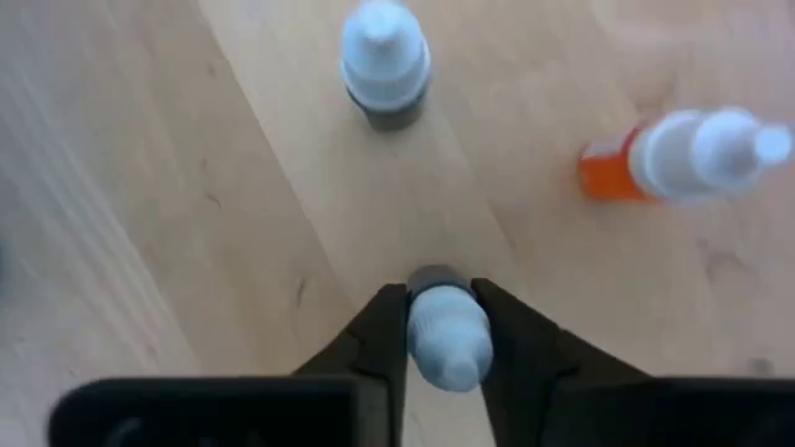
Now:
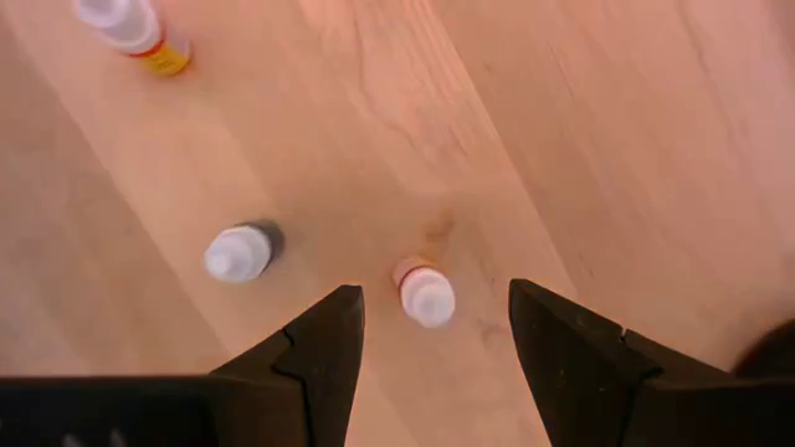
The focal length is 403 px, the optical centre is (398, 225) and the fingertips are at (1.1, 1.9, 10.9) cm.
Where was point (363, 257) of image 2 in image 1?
[541, 127]
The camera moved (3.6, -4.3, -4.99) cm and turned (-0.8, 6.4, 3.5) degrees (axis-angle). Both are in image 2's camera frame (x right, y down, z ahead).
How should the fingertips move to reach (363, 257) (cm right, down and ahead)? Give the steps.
In image 1: (541, 127)
Lens distortion: small
With the camera's turn undone = (541, 127) rotated by (0.8, -6.4, -3.5) degrees = (486, 117)
Parallax in y = 117 - 257 = -140 px
Pixels from centre = 117 - 225 = -108 px
Depth = (focal length × move down - pixels from centre × move ahead) / parallax = (403 × (-4.3) - (-108) × (-4.99)) / (-140) = (-1732.9 - 538.92) / (-140) = -2271.82 / (-140) = 16.2 cm
Right of the camera = (x - centre x) × depth / focal length = (363 - 398) × 16.2 / 403 = -1.4 cm
Down from the camera = (y - centre y) × depth / focal length = (257 - 225) × 16.2 / 403 = 1.3 cm
Offset = (right, down, depth) - fingertips = (-1.4, 1.3, 16.2) - (1.1, 1.9, 10.9) = (-2.5, -0.6, 5.3) cm
Between the fingers? no
